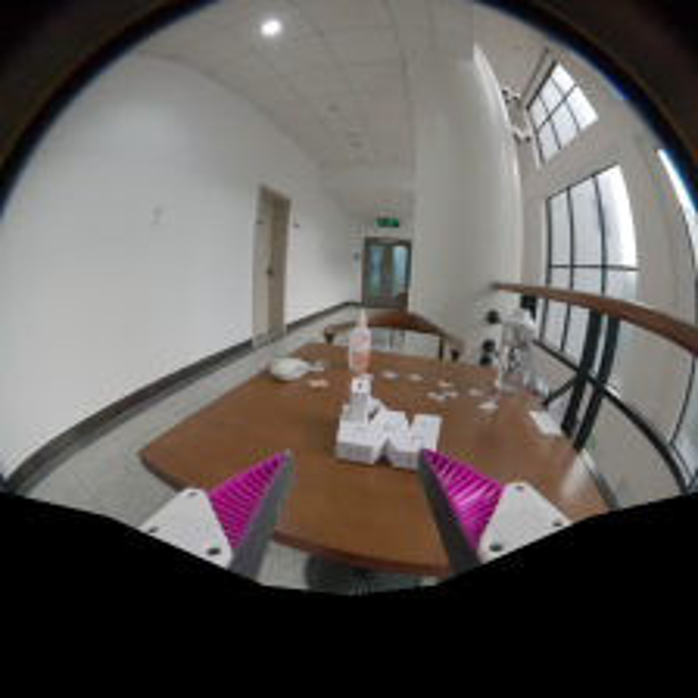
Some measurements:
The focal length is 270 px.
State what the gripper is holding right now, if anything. Nothing; it is empty.
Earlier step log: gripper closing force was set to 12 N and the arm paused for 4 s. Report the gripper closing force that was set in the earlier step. The gripper closing force was set to 12 N.
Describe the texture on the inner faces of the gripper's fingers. The inner faces have a series of ridges running across them.
Depth-wise, the spot at pixel column 294, row 163 or the brown wooden table seen at column 313, row 431: which comes first? Closer: the brown wooden table seen at column 313, row 431
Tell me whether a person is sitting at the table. No, nobody is sitting at the table.
